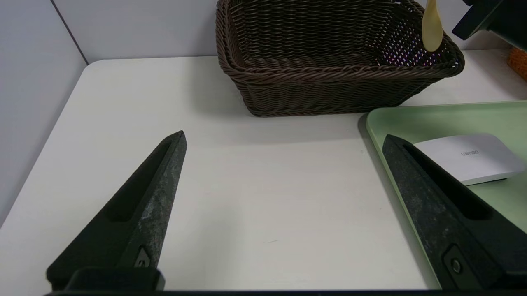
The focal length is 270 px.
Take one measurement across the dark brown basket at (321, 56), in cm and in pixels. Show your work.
True span ≈ 29.0 cm
Edges: (218, 58), (463, 58)
Apparent span = 463 - 218 = 245 px
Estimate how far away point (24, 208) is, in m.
0.285
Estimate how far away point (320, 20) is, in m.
0.421
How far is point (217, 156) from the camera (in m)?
0.336
